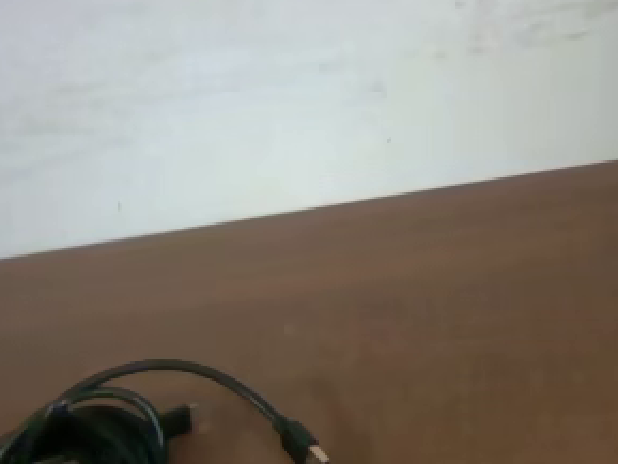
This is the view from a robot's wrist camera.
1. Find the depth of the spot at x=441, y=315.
44.6 centimeters.
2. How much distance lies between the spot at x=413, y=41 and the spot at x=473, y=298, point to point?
23.5 centimeters.
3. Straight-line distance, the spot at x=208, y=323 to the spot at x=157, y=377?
5.9 centimeters.
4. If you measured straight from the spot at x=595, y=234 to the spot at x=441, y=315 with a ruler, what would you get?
13.6 centimeters.
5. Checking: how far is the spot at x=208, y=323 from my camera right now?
52.3 centimeters.
